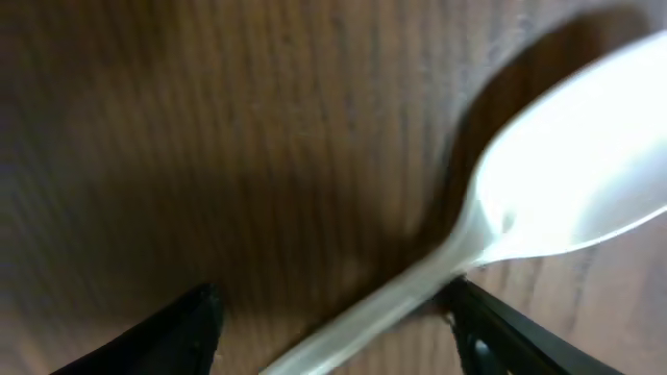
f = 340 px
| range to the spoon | 8cm |
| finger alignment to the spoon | right: 5cm / up: 4cm |
